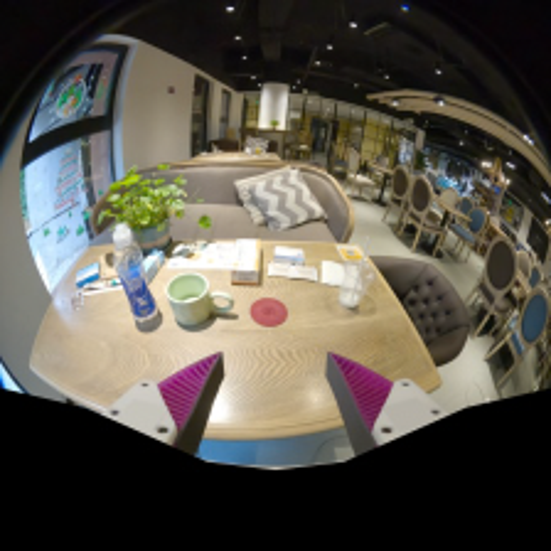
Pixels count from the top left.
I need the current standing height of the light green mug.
3.2 in

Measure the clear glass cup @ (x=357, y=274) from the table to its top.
4.3 in

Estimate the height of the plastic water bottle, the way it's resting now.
9.0 in

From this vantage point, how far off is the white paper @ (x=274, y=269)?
25.6 in

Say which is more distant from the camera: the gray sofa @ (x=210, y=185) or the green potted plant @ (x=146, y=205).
the gray sofa

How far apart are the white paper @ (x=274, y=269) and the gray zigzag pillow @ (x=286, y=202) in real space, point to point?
32.1 in

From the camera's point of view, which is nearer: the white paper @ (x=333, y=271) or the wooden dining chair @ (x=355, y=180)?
the white paper

